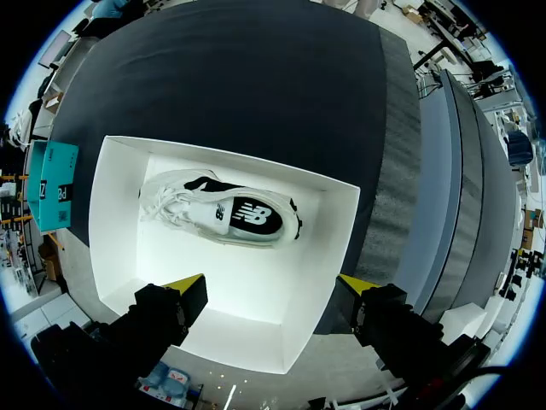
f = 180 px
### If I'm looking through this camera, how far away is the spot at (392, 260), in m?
0.337 metres.

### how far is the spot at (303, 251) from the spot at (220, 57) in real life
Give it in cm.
47.2 centimetres.

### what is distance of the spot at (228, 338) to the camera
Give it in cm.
26.5 centimetres.

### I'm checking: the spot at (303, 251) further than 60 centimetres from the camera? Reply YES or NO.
NO.

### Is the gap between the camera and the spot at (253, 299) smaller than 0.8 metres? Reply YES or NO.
YES.

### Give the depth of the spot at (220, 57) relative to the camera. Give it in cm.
30.0 centimetres.

